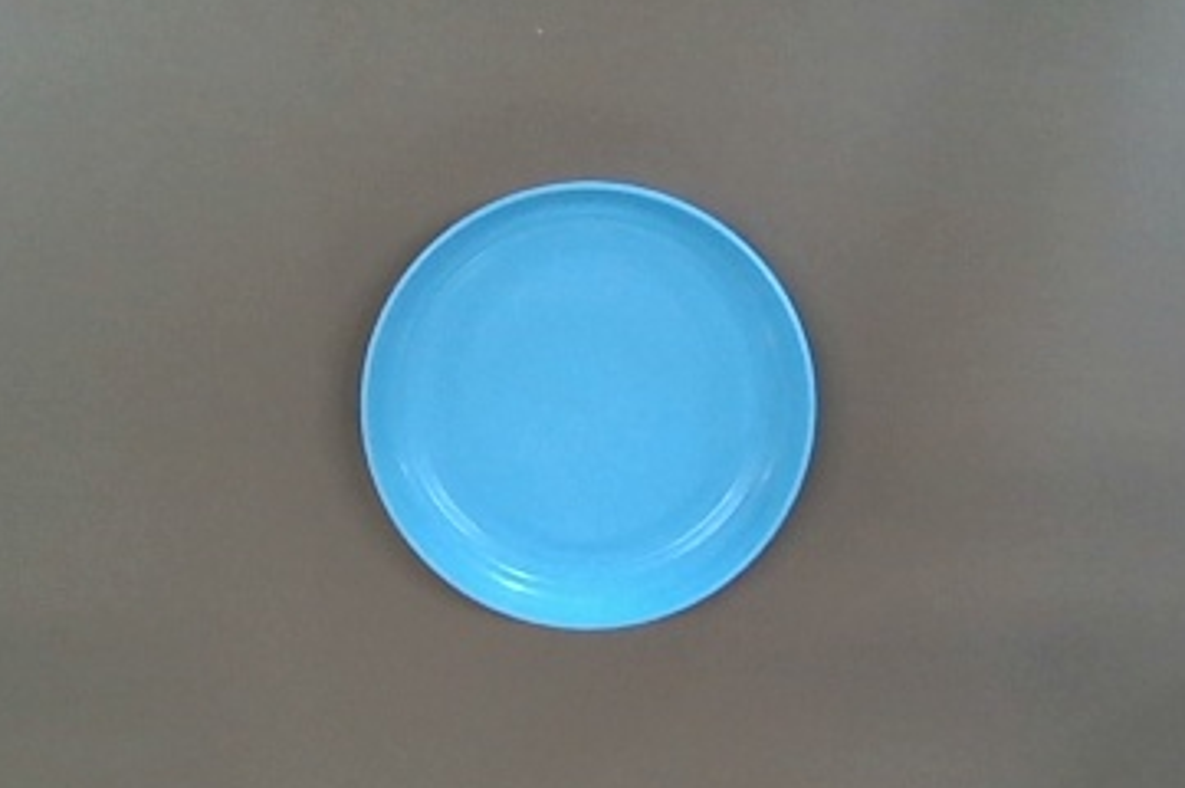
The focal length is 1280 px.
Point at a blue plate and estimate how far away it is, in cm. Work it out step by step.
Position in the image: (589, 362)
Edge pixels: (367, 437), (812, 374)
Size in the image = √((812 - 367)² + (437 - 374)²) = 449 px
Real size ≈ 19.9 cm
Distance from the camera = focal length × real size / size in the image = 1280 × 19.9 / 449 = 56.7 cm
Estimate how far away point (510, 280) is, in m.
0.561
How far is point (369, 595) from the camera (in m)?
0.598
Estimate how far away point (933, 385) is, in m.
0.575
